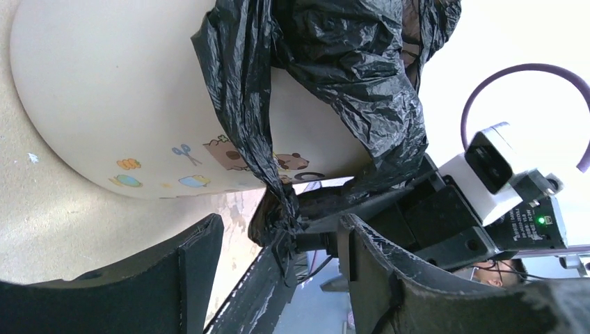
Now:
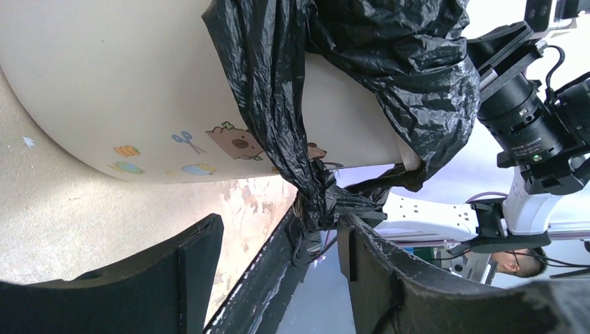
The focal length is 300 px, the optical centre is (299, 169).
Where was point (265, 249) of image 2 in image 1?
[253, 268]
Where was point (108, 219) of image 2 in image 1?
[103, 233]
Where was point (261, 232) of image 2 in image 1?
[249, 251]
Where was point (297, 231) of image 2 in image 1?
[284, 251]
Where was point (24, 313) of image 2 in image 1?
on the gripper
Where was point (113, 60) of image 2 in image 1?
[122, 83]
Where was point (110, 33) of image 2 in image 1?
[123, 60]
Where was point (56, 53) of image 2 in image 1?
[71, 77]
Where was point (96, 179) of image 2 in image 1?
[93, 194]
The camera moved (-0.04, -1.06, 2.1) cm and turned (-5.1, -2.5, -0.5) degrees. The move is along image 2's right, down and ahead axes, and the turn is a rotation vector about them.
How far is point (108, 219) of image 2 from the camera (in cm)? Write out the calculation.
Same point in image 1: (103, 233)
Lens distortion: small
With the camera's turn undone = (103, 233) rotated by (5.1, 2.5, 0.5) degrees = (123, 203)
Disparity in y = 203 - 219 = -16 px
Pixels from centre = 203 - 169 = 34 px
Depth = (focal length × move down - pixels from centre × move ahead) / disparity = (300 × (-1.06) - 34 × 2.1) / (-16) = (-318 - 71.4) / (-16) = -389.4 / (-16) = 24.3 cm
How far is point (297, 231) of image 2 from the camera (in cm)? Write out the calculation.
Same point in image 1: (284, 251)
Lens distortion: small
With the camera's turn undone = (284, 251) rotated by (5.1, 2.5, 0.5) degrees = (297, 223)
Disparity in y = 223 - 231 = -8 px, too small to triangulate
Depth ≈ 55.4 cm
